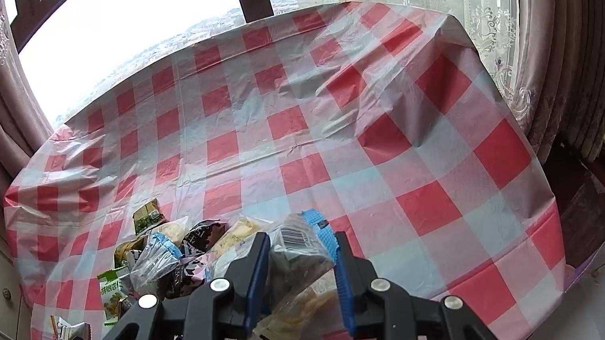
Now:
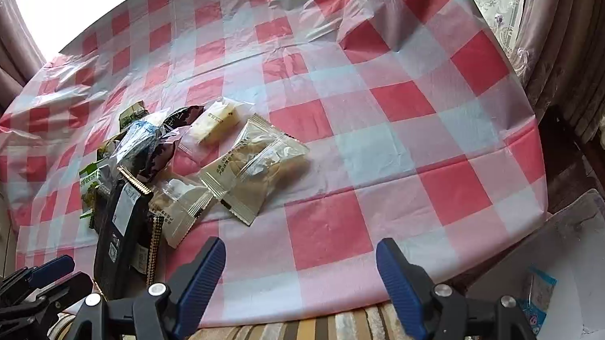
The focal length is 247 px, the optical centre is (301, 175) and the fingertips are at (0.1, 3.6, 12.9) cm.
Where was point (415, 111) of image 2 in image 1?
[442, 218]
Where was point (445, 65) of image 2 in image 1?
[468, 160]
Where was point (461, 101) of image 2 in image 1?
[486, 198]
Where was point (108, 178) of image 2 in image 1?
[130, 290]
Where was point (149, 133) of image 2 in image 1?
[171, 255]
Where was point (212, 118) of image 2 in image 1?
[237, 241]
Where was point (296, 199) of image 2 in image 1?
[334, 330]
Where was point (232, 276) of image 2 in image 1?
out of view
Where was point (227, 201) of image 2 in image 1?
[266, 336]
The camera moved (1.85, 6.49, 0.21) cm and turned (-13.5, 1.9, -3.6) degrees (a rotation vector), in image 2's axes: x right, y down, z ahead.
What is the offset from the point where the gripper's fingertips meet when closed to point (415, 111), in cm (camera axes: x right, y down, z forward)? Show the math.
Same point in image 1: (442, 218)
Lens distortion: too large to triangulate
Depth: about 22.6 cm
Right of the camera: about 11.6 cm
Down from the camera: about -6.5 cm
Offset = (right, down, depth) - fingertips = (11.6, -6.5, 22.6) - (0.1, 3.6, 12.9) = (11.5, -10.1, 9.7) cm
Between the fingers? no
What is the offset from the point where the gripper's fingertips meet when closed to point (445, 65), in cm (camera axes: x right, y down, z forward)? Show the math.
Same point in image 1: (468, 160)
Lens distortion: too large to triangulate
Depth: about 22.7 cm
Right of the camera: about 16.3 cm
Down from the camera: about -12.5 cm
Offset = (right, down, depth) - fingertips = (16.3, -12.5, 22.7) - (0.1, 3.6, 12.9) = (16.2, -16.1, 9.8) cm
Between the fingers? no
